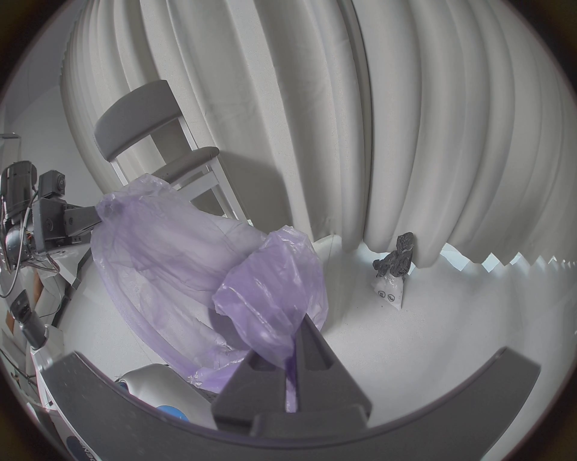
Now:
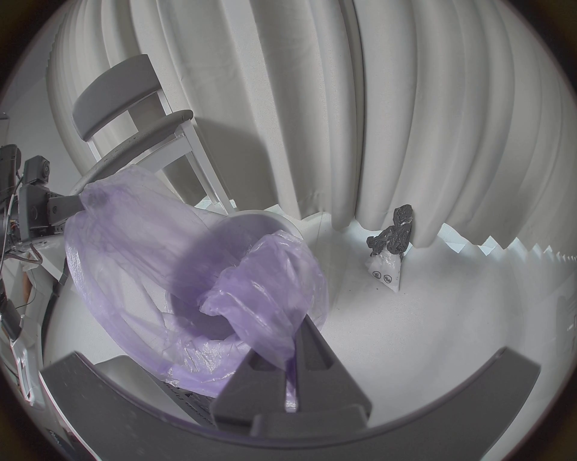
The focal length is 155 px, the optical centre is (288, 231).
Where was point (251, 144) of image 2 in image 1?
[269, 174]
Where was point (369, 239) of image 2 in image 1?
[375, 261]
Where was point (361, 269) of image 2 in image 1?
[367, 289]
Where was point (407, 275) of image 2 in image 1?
[410, 294]
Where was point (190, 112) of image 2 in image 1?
[216, 148]
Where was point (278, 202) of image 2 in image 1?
[293, 226]
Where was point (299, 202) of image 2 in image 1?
[312, 227]
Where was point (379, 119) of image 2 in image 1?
[384, 159]
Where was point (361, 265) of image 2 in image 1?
[368, 284]
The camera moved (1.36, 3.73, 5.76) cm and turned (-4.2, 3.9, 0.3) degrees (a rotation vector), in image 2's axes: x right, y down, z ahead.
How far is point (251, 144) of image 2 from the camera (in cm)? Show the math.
In image 1: (269, 174)
Lens distortion: too large to triangulate
Depth ≈ 43.9 cm
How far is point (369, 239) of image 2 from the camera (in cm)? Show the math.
In image 1: (375, 261)
Lens distortion: too large to triangulate
Depth ≈ 37.9 cm
